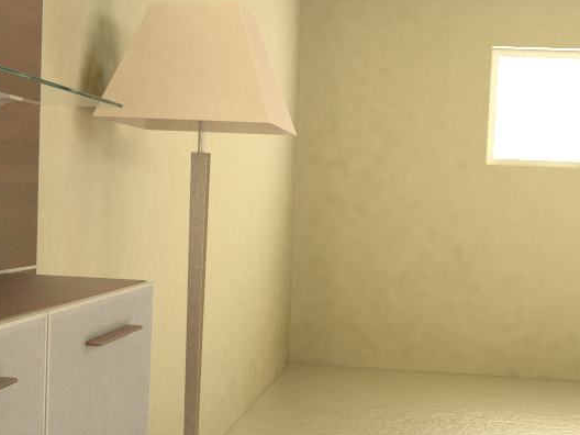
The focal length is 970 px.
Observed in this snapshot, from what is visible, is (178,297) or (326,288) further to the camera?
(326,288)

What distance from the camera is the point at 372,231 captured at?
710 cm

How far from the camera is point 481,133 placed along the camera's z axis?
6.98 metres

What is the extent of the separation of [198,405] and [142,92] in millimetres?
950

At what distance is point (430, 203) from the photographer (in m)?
7.04

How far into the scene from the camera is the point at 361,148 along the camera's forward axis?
23.3 feet

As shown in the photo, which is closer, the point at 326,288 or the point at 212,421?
the point at 212,421

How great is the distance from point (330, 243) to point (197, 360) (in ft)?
14.0

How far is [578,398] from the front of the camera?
6.29 metres

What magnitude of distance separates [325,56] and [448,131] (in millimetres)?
1045

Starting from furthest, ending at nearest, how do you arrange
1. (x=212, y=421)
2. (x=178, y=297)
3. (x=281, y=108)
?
(x=212, y=421) > (x=178, y=297) > (x=281, y=108)

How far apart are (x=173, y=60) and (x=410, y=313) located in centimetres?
462

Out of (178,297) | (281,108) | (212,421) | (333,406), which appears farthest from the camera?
(333,406)

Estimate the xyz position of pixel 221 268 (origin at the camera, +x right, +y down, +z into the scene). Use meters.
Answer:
(-0.33, 0.25, 4.75)

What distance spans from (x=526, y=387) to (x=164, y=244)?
3.73 metres

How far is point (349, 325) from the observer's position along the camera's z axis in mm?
7133

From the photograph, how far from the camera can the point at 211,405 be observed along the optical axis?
466 cm

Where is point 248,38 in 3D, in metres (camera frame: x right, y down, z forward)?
(-0.11, -0.50, 2.75)

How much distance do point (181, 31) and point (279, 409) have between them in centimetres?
333

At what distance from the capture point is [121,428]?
204cm

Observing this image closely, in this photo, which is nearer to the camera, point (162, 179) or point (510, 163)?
point (162, 179)

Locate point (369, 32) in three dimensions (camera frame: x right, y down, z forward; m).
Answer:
(0.58, -1.33, 7.08)

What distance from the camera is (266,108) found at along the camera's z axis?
105 inches
